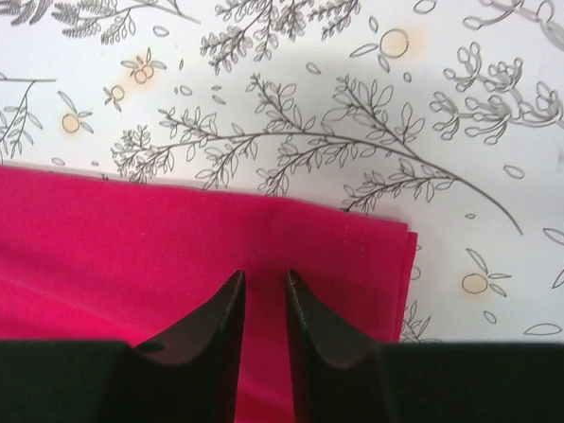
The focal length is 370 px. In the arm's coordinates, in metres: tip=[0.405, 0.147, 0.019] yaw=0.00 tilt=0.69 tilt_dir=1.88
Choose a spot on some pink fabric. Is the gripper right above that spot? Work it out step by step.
Pink fabric: at (73, 255)
Where the gripper would land: (266, 276)
Offset right in the picture ≈ -0.093 m
Offset up in the picture ≈ 0.002 m
Picture right, in the arm's axes = (cos(yaw), sin(yaw)) = (cos(0.00), sin(0.00)) = (1.000, 0.000)
Picture up, in the arm's axes = (-sin(yaw), cos(yaw)) = (0.000, 1.000)
Move = offset right × picture right + offset up × picture up = -0.093 × (1.000, 0.000) + 0.002 × (0.000, 1.000) = (-0.093, 0.002) m
Goal = tip + move = (0.405, 0.147) + (-0.093, 0.002) = (0.312, 0.149) m
Distance to move = √((-0.093)² + 0.002²) = 0.093 m
Lined up (within 0.02 m)? 0.093 ≥ 0.02, so no
